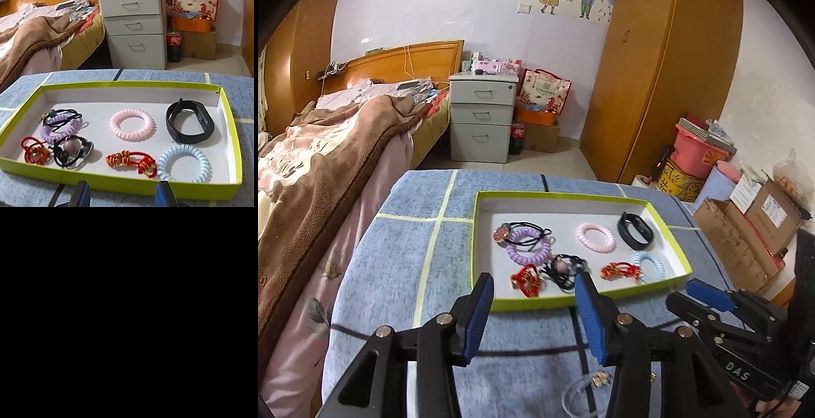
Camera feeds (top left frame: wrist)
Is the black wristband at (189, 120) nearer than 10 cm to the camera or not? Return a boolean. false
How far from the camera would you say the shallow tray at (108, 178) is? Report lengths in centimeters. The camera is 17 cm from the shallow tray at (108, 178).
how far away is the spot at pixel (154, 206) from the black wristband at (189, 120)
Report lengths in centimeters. Around 12 cm, point to point.
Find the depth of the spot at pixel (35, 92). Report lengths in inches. About 12 in.
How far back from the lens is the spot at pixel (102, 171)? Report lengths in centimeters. It's roughly 21 cm from the lens.
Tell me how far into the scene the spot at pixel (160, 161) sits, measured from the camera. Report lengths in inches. Its depth is about 8 in.
